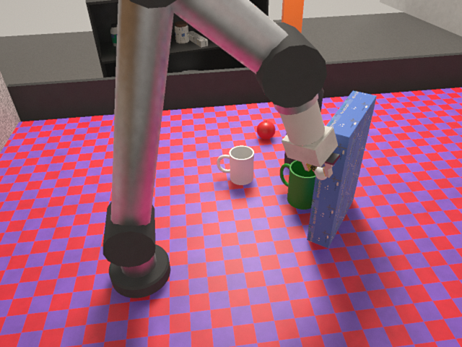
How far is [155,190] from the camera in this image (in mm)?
1068

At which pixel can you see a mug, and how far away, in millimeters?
[239, 166], 1040 millimeters

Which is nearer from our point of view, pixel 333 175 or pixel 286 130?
pixel 286 130

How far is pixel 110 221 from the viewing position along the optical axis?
2.388ft

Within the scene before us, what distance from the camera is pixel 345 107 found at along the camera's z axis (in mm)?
798

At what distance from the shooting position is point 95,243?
918mm

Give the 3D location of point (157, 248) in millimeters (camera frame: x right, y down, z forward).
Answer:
(-161, 164, 857)

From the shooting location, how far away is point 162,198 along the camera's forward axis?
1042 millimetres

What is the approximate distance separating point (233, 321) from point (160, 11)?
56.1cm

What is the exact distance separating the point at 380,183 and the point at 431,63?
0.726 metres

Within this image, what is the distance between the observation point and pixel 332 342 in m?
0.714

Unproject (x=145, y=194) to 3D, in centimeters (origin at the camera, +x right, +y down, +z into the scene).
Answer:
(-14.9, 3.6, 67.8)

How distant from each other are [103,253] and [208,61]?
192.4 cm

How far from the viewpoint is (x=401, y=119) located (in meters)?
1.338

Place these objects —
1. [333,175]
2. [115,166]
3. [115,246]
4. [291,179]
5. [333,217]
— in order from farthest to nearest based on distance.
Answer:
[291,179]
[333,217]
[333,175]
[115,246]
[115,166]

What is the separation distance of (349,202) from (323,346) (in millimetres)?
378

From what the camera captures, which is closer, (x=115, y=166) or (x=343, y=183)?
(x=115, y=166)

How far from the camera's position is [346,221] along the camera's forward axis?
0.958 meters
